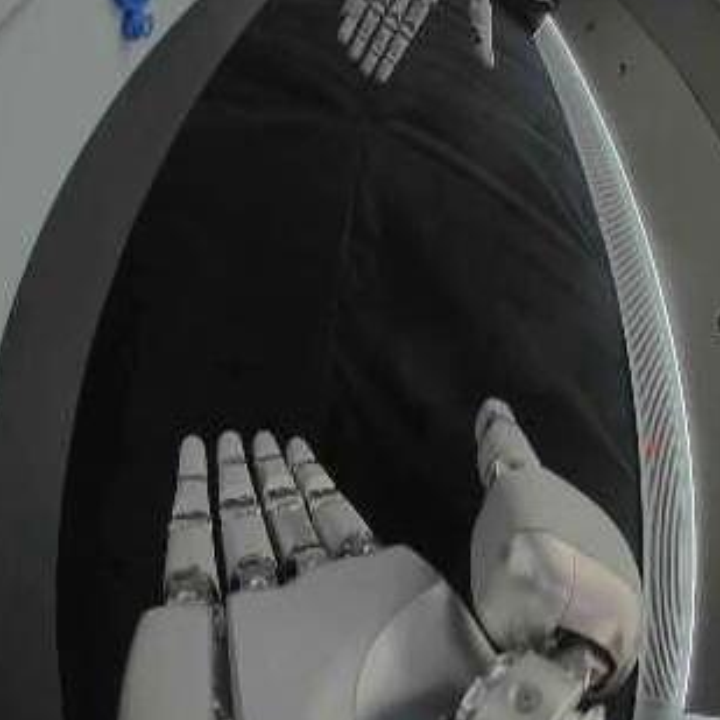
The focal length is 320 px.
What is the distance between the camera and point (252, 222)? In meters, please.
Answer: About 0.664 meters from the camera.
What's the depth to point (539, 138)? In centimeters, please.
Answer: Estimated at 127.6 centimeters.
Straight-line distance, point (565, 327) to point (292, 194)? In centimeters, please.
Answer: About 96.1 centimeters, straight-line.
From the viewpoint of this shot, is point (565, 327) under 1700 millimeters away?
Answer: Yes
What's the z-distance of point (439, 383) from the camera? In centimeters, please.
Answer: Roughly 71.8 centimeters.
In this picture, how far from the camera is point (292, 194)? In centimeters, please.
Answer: That's 71.2 centimeters.
